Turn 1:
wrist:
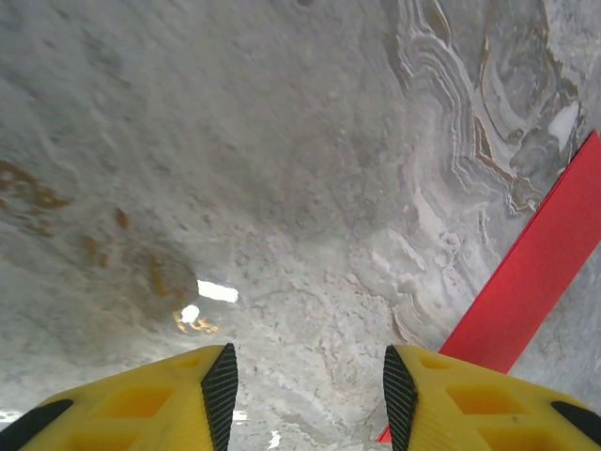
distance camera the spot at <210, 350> Estimated at 3.3 in.
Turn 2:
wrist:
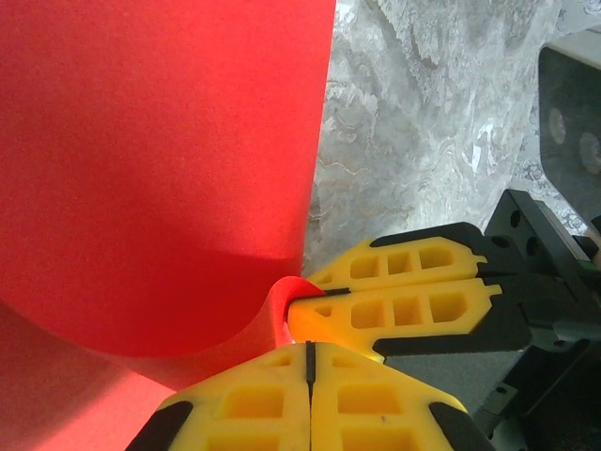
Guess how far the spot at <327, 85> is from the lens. It's roughly 4.6 in from the lens.
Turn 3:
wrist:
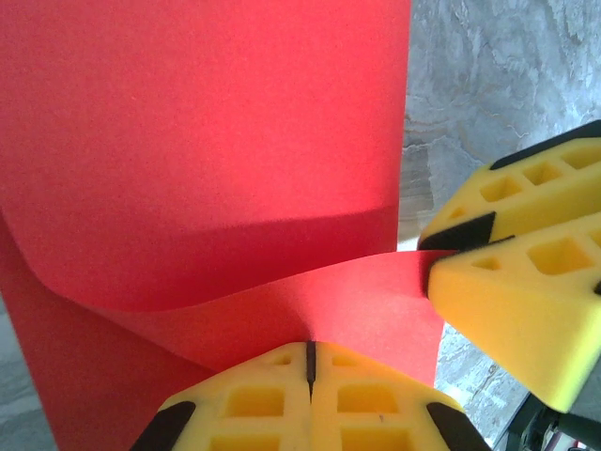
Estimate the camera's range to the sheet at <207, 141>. 2.7 in.
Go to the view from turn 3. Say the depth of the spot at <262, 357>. I'd estimate 3.2 in.
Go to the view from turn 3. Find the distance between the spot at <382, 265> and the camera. Approximately 3.9 in.
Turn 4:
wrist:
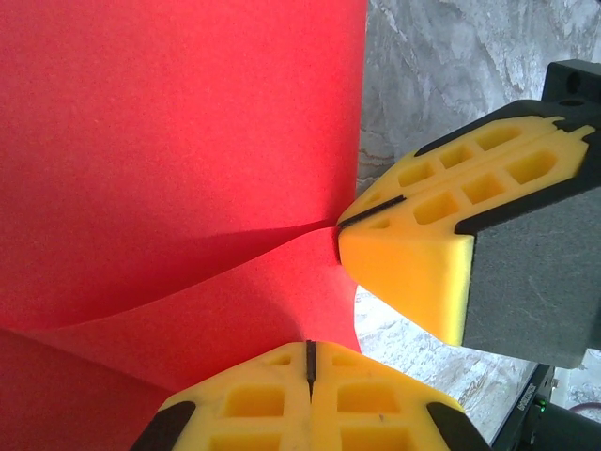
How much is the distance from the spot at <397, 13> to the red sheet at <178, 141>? That's roughly 3.5 in.
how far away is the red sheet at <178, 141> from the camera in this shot Estimated at 2.8 in.
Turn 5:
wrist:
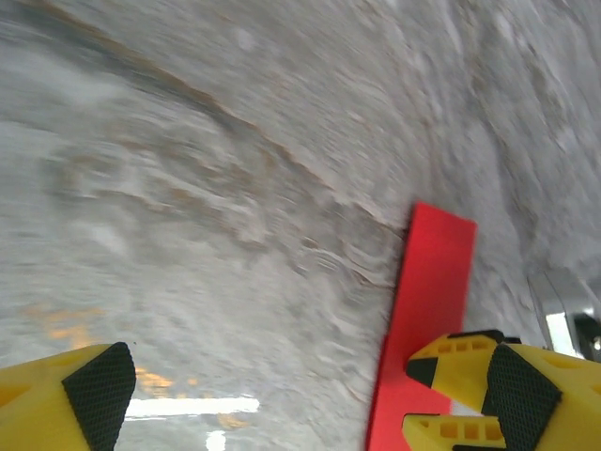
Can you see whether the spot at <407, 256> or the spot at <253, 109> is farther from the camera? The spot at <407, 256>.
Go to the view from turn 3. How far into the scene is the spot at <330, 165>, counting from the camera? Close to 3.6 in.
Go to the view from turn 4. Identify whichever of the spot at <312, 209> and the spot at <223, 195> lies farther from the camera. The more distant is the spot at <312, 209>.
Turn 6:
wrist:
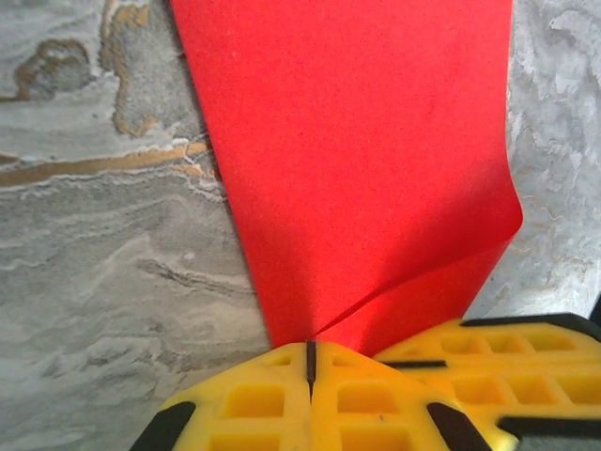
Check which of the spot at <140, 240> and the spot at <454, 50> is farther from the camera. That would be the spot at <454, 50>.
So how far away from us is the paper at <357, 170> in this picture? I'd estimate 3.4 in.
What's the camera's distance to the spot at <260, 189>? The camera is 2.9 in from the spot at <260, 189>.
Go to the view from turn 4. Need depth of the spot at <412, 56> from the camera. 5.1 in, roughly.
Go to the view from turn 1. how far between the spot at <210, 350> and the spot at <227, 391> Close to 0.5 in.
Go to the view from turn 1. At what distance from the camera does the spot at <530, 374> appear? I'd say 11.2 in.
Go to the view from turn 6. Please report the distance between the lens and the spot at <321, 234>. About 3.3 in from the camera.
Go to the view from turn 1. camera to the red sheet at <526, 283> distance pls About 8.1 in from the camera.
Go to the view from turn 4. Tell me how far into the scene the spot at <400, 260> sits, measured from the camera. About 3.6 in from the camera.
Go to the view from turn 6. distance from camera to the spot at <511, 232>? Maybe 5.3 in.
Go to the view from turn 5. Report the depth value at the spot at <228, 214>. 7.4 in or so.
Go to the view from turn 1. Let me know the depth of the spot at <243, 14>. Roughly 3.0 in.
